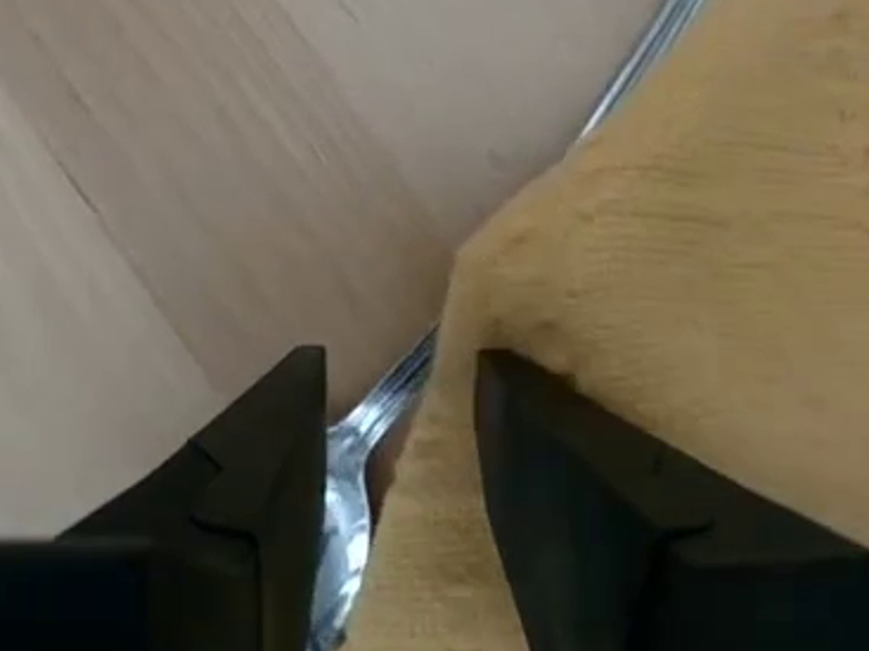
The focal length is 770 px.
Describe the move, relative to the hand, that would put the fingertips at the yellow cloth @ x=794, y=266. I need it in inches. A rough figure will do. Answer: right: 2, then up: 1, then back: 0
